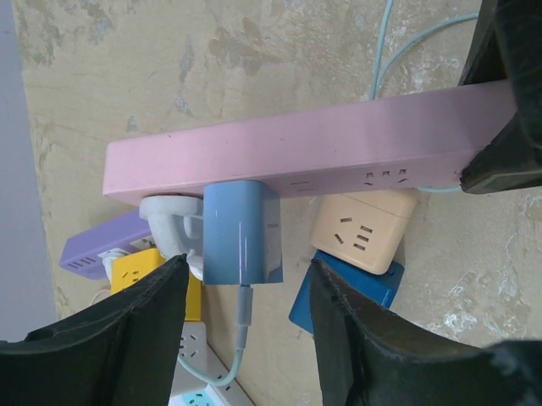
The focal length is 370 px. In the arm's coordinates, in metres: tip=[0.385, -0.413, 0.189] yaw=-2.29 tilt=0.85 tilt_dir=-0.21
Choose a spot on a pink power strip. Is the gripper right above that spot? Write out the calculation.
Pink power strip: at (400, 141)
Going straight down, the gripper lands at: (248, 265)
Gap right in the image ≈ 0.054 m
Gap up in the image ≈ 0.050 m
Image right, in the arm's axes = (cos(yaw), sin(yaw)) = (cos(-2.29), sin(-2.29)) = (-0.659, -0.752)
Image up, in the arm's axes = (-sin(yaw), cos(yaw)) = (0.752, -0.659)
Move = gap right × image right + gap up × image up = 0.054 × (-0.659, -0.752) + 0.050 × (0.752, -0.659) = (0.002, -0.074) m
Target = tip + move = (0.385, -0.413) + (0.002, -0.074) = (0.387, -0.487) m
Distance to move = √(0.002² + (-0.074)²) = 0.074 m
Lined up (within 0.02 m)? 0.074 ≥ 0.02, so no
